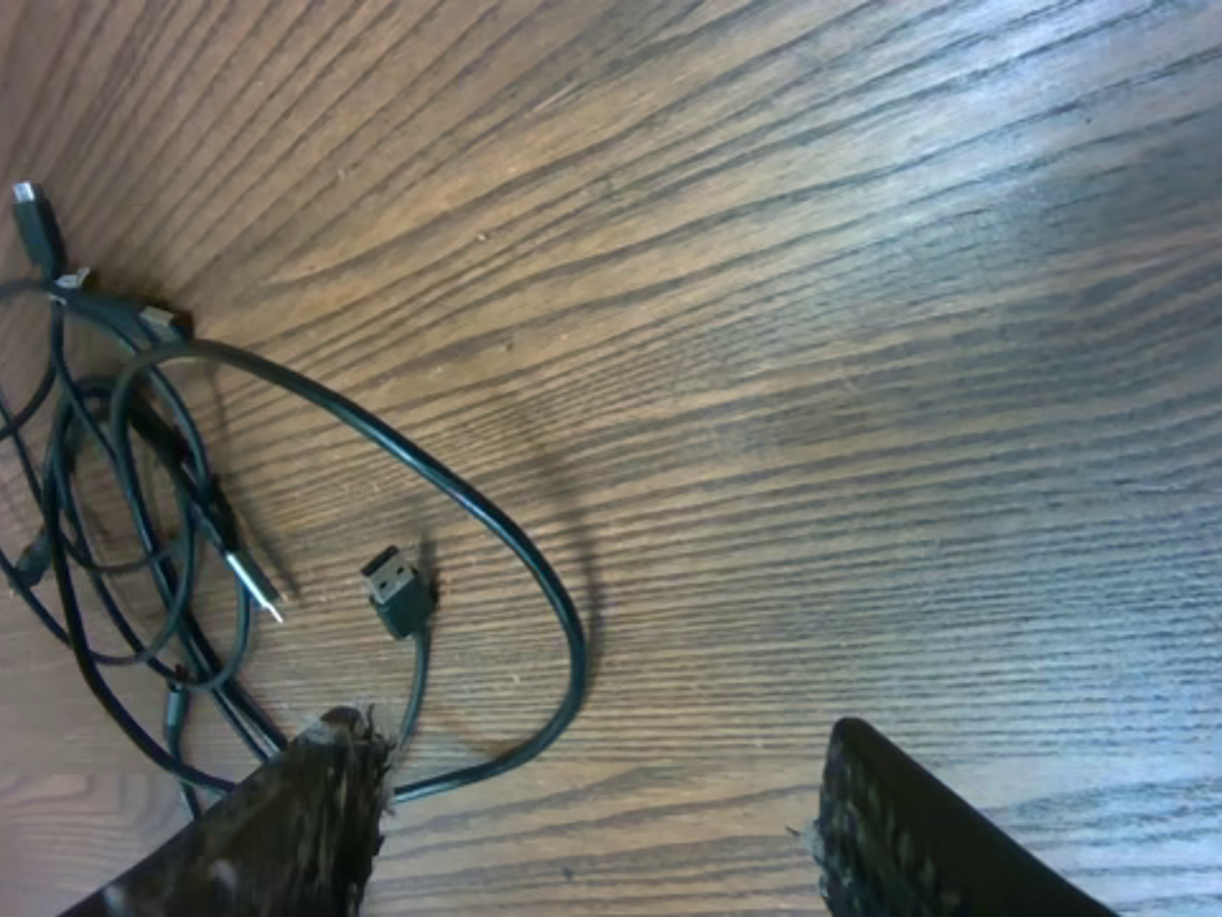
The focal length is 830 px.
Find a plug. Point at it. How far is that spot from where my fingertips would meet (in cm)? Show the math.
Where the fingertips would meet: pixel (612, 758), depth ≈ 9.5 cm
Plug: pixel (398, 594), depth ≈ 23.7 cm
Ahead = object depth − fingertip depth = 23.7 − 9.5 = 14.2 cm
Right of the fingertips ≈ -6.2 cm
Down from the fingertips ≈ 0.5 cm
Straight-line distance = √(ahead² + right² + down²) = √(14.2² + (-6.2)² + 0.5²) = 15.5 cm
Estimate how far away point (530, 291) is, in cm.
19.6
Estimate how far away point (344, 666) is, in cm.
28.2
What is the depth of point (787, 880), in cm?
21.4
